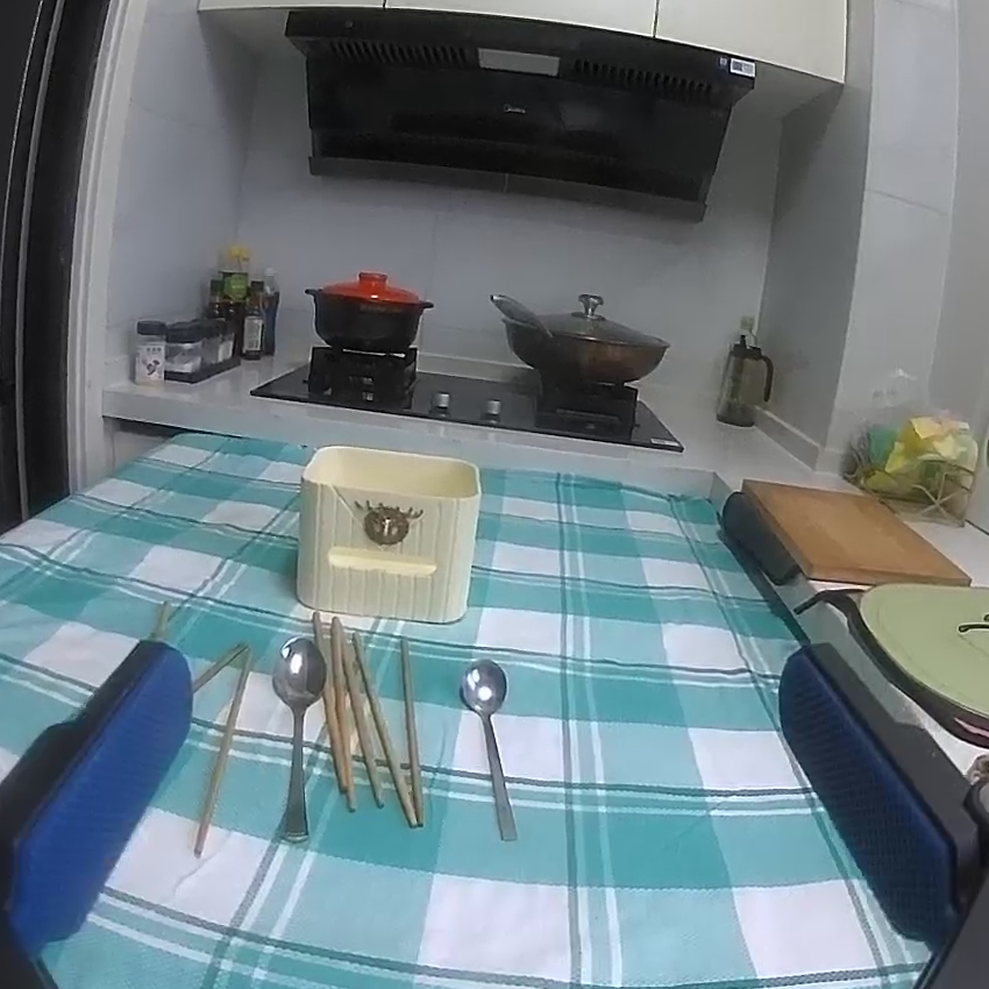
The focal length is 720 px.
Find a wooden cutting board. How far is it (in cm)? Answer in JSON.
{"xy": [840, 534], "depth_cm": 75.5}
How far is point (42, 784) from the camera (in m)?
0.069
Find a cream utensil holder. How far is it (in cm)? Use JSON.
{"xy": [388, 524], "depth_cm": 60.6}
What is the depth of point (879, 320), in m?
1.077
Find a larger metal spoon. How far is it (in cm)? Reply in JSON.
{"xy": [484, 687], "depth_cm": 51.8}
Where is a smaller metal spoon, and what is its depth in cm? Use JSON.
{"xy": [297, 671], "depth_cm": 49.6}
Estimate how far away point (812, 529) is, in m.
0.759
